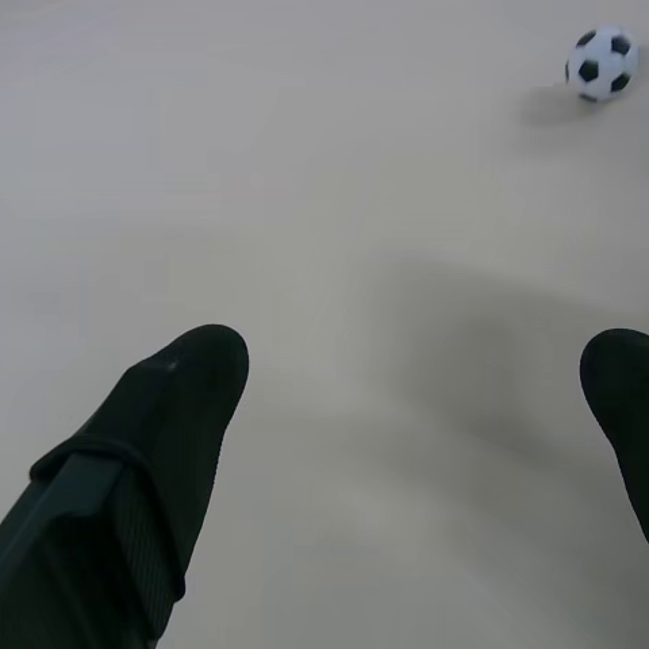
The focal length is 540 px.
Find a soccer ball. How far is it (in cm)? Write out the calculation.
Location: (603, 60)
Opposite edges: (584, 100), (620, 28)
Size in the image = √((620 - 584)² + (100 - 28)²) = 80 px
Actual size ≈ 2.5 cm
Depth = focal length · actual size / size in the image = 540 · 2.5 / 80 = 16.9 cm
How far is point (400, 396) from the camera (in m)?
0.134
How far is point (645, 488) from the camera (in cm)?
8.0
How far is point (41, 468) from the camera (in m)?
0.062
